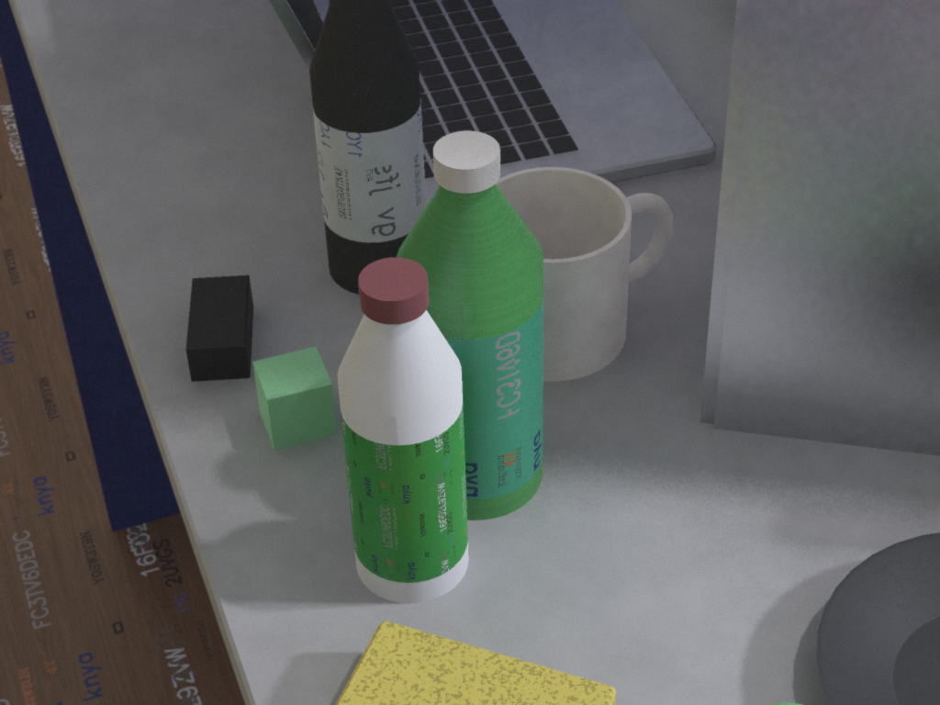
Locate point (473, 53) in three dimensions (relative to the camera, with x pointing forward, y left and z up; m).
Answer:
(1.199, -0.002, 0.206)

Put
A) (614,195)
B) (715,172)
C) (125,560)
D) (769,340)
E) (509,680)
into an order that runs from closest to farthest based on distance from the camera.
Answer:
(509,680) < (769,340) < (614,195) < (715,172) < (125,560)

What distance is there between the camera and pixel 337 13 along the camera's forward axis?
919 millimetres

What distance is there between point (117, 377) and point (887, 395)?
3.520 feet

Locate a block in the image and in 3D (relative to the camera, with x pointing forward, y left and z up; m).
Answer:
(295,397), at (0.909, 0.091, -0.024)

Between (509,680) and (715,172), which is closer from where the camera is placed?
(509,680)

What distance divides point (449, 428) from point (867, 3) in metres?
0.260

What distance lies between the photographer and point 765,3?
0.761 metres

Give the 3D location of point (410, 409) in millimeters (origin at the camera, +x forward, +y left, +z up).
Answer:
(763, 26, -25)

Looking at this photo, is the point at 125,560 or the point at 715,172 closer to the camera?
the point at 715,172

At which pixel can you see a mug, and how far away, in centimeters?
[587, 280], 92.1 centimeters

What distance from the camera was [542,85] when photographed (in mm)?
1166

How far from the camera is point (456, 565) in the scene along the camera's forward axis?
2.773ft

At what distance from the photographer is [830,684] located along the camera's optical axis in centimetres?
77.9

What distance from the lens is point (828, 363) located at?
887 mm

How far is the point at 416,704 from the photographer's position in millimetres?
770

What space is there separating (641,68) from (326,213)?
0.946ft

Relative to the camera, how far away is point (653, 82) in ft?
3.826

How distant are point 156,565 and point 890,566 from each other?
119.7cm
